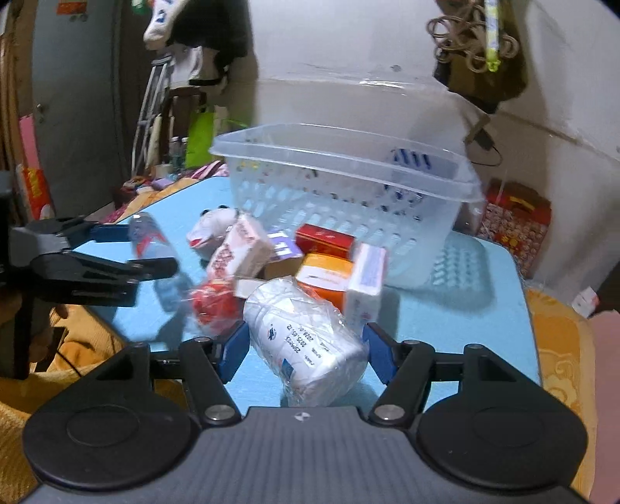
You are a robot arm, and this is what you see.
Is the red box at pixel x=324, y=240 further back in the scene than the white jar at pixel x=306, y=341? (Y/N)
Y.
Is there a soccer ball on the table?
No, there isn't.
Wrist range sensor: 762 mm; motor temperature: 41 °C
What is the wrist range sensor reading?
762 mm
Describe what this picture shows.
A black gripper with blue tips holds a white plastic-wrapped container over a light blue table with small boxes, packets, a clear bottle and a clear plastic basket, while another black gripper reaches in from the left.
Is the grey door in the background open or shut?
The grey door looks shut.
